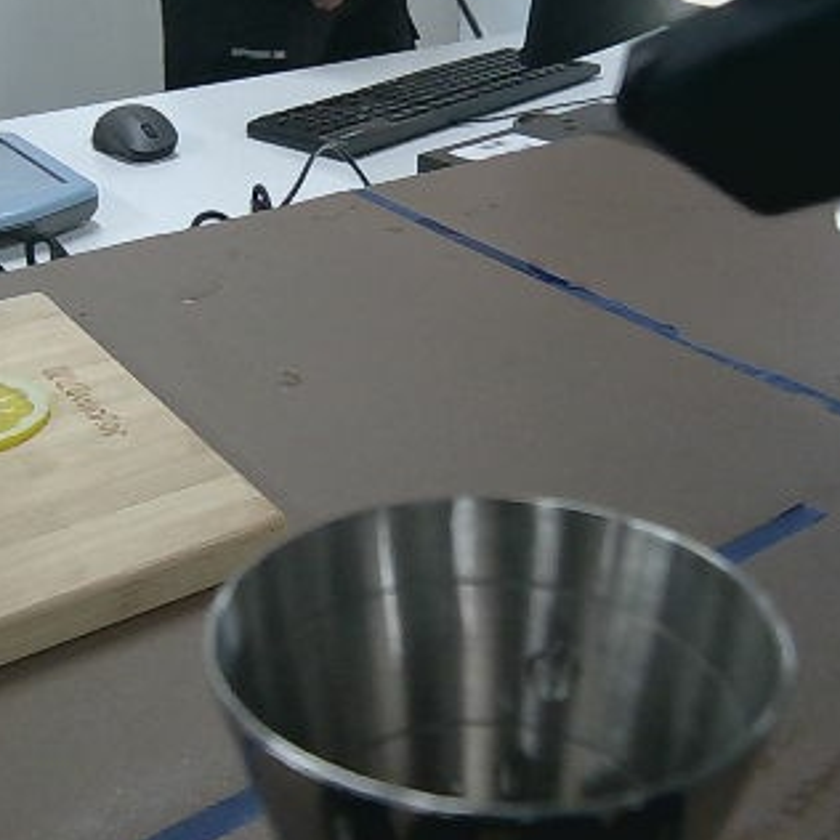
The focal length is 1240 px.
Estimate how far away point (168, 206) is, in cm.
106.7
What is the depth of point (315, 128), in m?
1.225
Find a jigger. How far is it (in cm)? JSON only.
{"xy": [506, 705], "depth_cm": 13.5}
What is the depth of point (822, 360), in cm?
55.0
